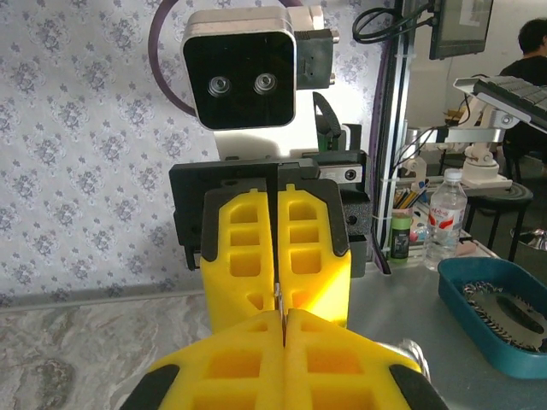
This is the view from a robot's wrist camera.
Query: Work out which of the spot at column 147, row 396 and the spot at column 43, row 285 is closer to the camera.
Result: the spot at column 147, row 396
Query: Please estimate how far the spot at column 299, row 54 lies from the spot at column 318, row 266. Give it in cm.
Result: 8.2 cm
Query: Checking: how far is the spot at column 271, row 25 from my camera right now in cm?
Result: 12.1 cm
Query: Which of the spot at column 318, row 266 and the spot at column 356, row 368 is the camera farther from?
Result: the spot at column 318, row 266
Query: How far off is the spot at column 230, row 216 from whoever took this picture in cm?
Result: 13.0 cm
Query: Are the camera and the spot at column 299, row 54 separated by more than 30 cm? Write 1 for yes and 0 for no.
Result: 0
Query: Based on this photo, what's the distance between the spot at column 147, row 396 and the spot at column 43, row 285 in cm?
Result: 83.7 cm
